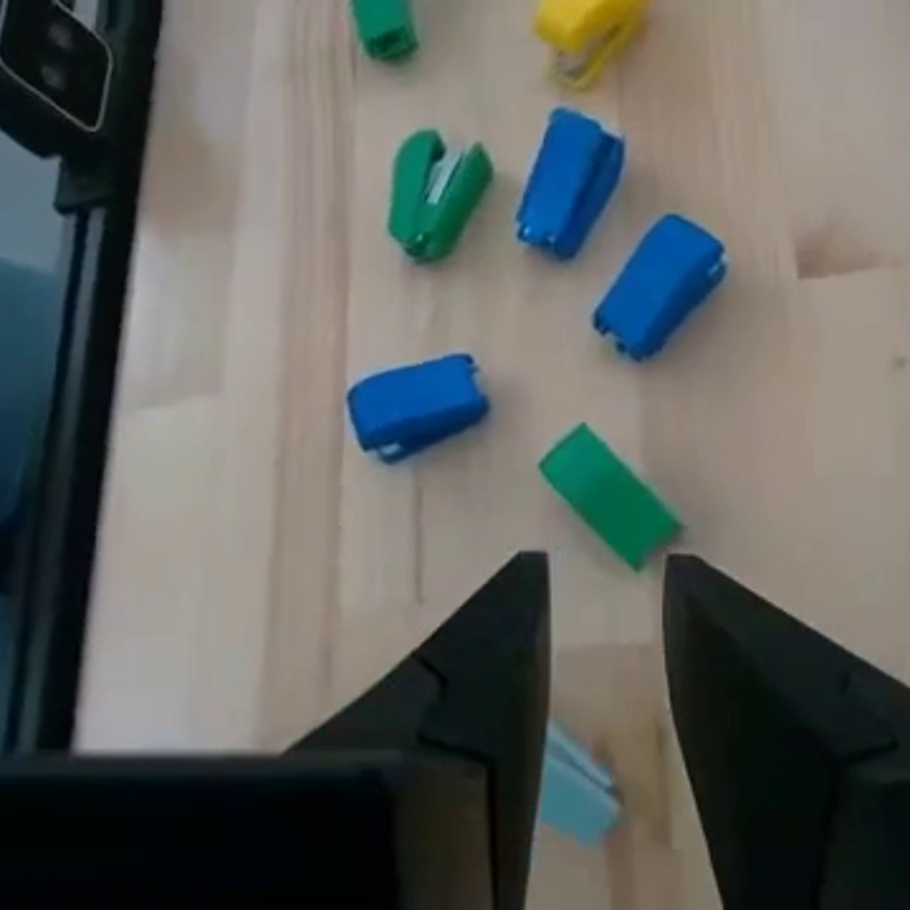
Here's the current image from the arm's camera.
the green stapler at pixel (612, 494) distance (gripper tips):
10.2 cm
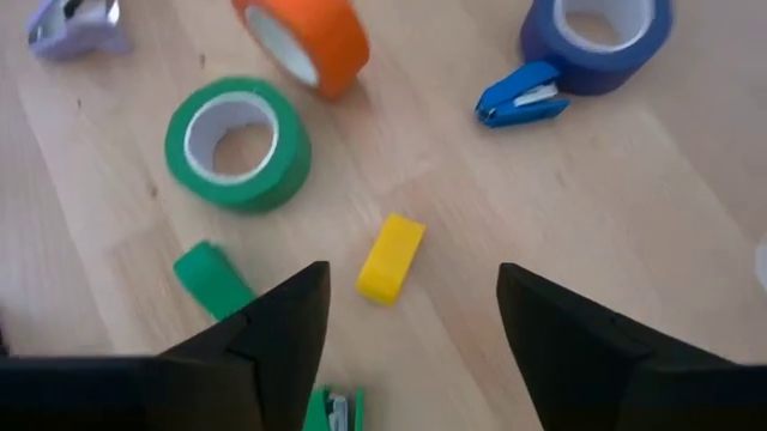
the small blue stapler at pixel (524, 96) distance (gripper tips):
11.6 cm
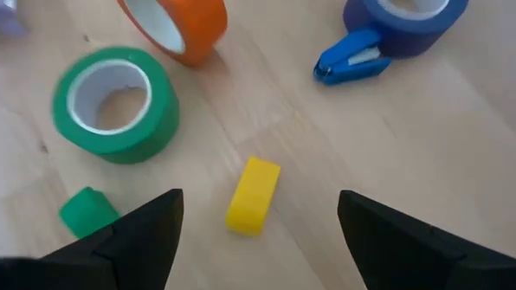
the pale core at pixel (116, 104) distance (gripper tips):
11.4 cm
